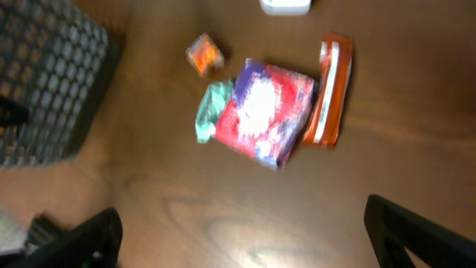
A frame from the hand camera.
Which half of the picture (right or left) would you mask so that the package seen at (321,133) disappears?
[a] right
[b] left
[a]
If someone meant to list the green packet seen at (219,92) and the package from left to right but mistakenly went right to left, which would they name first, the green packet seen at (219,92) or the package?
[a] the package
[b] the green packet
[a]
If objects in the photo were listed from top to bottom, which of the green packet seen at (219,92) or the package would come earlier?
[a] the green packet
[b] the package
[a]
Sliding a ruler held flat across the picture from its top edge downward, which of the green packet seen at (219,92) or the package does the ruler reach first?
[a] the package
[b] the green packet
[b]
